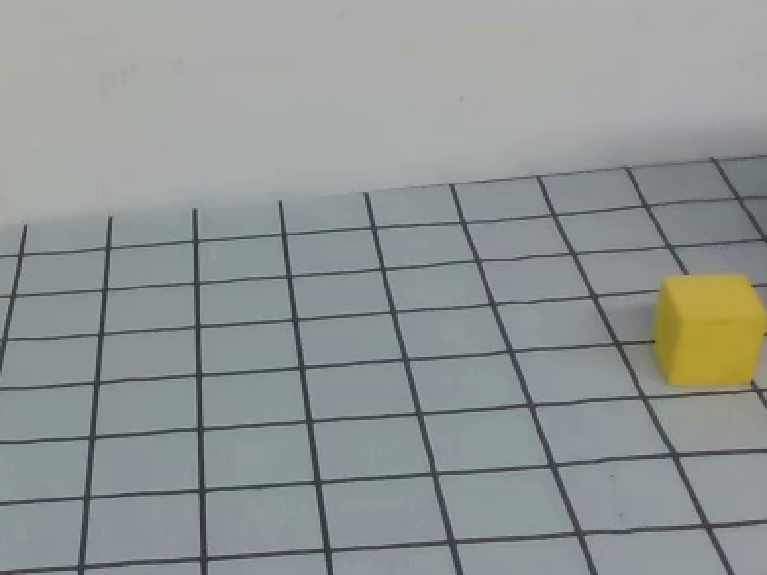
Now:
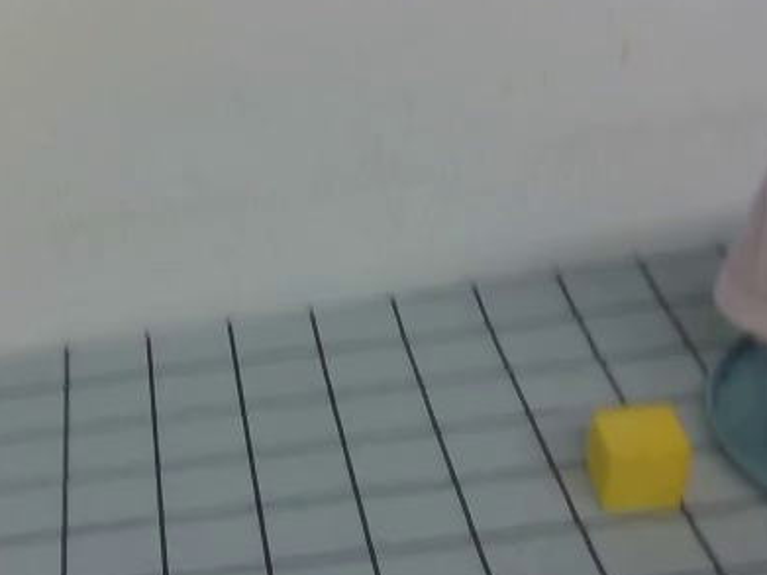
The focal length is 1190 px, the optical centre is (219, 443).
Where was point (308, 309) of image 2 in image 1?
[364, 196]
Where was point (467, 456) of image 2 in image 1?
[525, 330]
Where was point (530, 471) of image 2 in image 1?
[593, 350]
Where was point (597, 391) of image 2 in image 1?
[665, 276]
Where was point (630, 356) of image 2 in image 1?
[702, 245]
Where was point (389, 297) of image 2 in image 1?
[448, 184]
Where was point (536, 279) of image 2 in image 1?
[604, 174]
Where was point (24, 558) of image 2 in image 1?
[54, 403]
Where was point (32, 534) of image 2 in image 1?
[64, 382]
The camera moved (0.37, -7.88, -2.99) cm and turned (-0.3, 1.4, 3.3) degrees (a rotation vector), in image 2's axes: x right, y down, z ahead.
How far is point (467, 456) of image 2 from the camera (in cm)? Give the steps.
Same point in image 1: (525, 330)
Lens distortion: small
Corrected for the turn = (525, 330) rotated by (0.3, -1.4, -3.3) degrees = (487, 308)
Shift in y = 308 - 456 = -148 px
Pixels from centre = 308 - 443 = -135 px
Depth = (focal length · move down - pixels from centre · move ahead) / shift = (1190 · (-7.88) - (-135) · (-2.99)) / (-148) = (-9377.2 - 403.65) / (-148) = -9780.85 / (-148) = 66.1 cm
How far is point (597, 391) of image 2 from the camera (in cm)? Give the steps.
Same point in image 1: (665, 276)
Lens distortion: small
Corrected for the turn = (665, 276) rotated by (0.3, -1.4, -3.3) degrees = (622, 247)
Shift in y = 247 - 391 = -144 px
Pixels from centre = 247 - 443 = -196 px
Depth = (focal length · move down - pixels from centre · move ahead) / shift = (1190 · (-7.88) - (-196) · (-2.99)) / (-144) = (-9377.2 - 586.04) / (-144) = -9963.24 / (-144) = 69.2 cm
